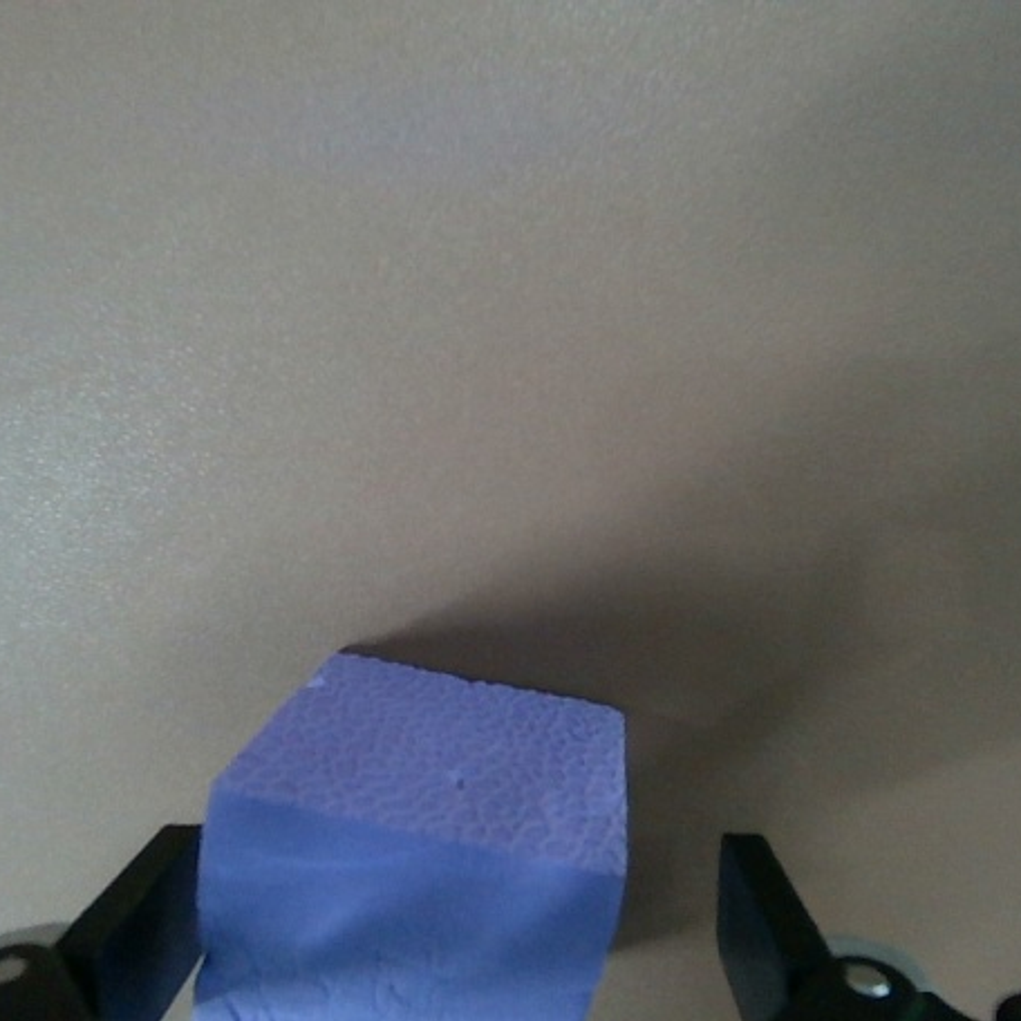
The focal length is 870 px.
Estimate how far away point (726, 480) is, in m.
0.16
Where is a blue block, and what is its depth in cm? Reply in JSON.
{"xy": [415, 851], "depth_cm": 12.1}
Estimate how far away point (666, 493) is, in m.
0.16
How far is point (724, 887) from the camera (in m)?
0.15
